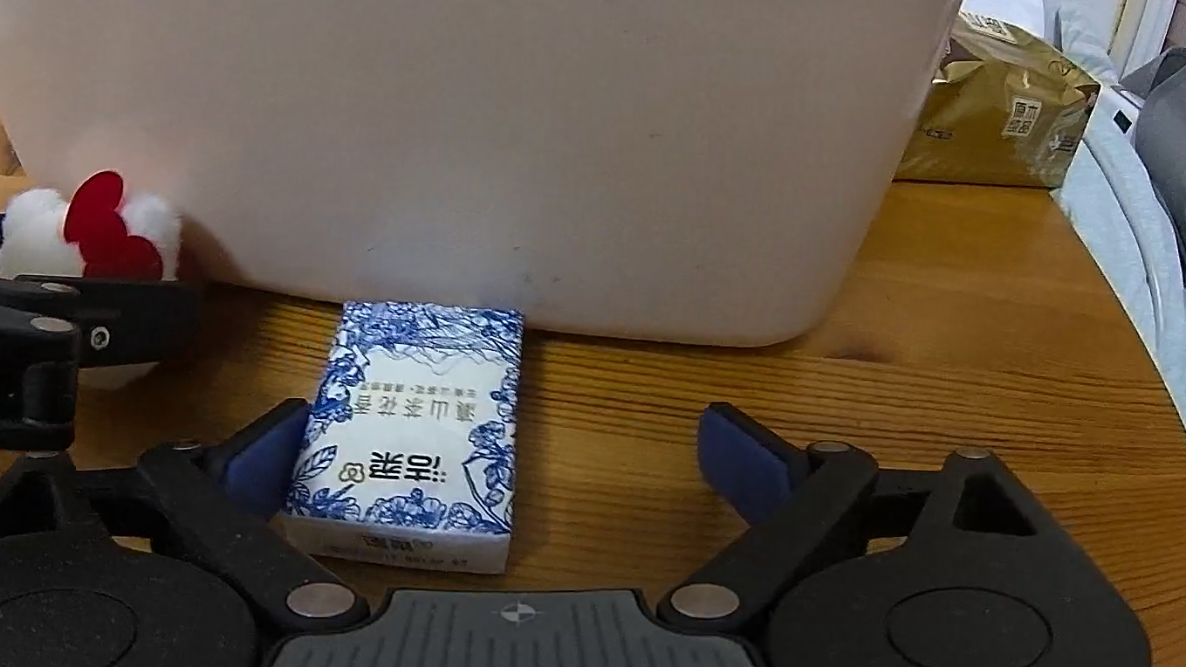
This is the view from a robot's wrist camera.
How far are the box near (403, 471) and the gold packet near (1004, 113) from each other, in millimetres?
277 millimetres
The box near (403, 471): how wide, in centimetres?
4.0 centimetres
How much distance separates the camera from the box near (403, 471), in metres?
0.114 metres
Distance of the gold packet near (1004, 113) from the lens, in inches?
8.7 inches
